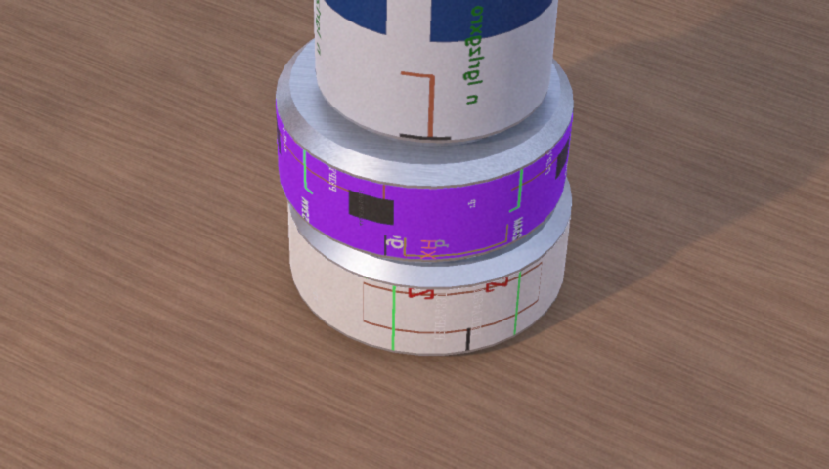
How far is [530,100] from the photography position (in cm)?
42.7

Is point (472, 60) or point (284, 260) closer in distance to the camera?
point (472, 60)

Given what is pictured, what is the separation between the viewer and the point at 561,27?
599mm

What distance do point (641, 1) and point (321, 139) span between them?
0.746 feet

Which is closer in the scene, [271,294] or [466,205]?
[466,205]

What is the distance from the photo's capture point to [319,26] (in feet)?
1.389

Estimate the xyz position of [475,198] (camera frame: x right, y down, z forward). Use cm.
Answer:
(1.6, -1.0, 42.6)

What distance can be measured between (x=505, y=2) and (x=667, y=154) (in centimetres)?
16.0

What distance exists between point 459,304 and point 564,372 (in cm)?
4.0

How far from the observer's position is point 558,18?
23.80 inches

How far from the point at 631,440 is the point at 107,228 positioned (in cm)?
18.1

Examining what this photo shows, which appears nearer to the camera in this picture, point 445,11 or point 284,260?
point 445,11

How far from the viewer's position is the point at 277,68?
57.5 cm

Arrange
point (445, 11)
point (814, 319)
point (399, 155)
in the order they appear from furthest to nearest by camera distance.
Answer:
point (814, 319) > point (399, 155) > point (445, 11)

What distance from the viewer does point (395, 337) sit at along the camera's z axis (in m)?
0.456

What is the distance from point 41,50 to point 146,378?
176mm

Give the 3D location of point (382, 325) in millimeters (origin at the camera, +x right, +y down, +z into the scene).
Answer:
(-9, 26, 454)

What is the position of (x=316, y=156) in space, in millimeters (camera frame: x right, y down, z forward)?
(-27, -21, 429)

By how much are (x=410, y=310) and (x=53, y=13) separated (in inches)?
9.01

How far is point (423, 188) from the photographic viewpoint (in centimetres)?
42.0

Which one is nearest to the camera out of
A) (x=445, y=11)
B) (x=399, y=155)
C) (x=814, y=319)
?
(x=445, y=11)

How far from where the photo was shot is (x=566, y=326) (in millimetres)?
475

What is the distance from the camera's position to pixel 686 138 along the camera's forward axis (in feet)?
1.799
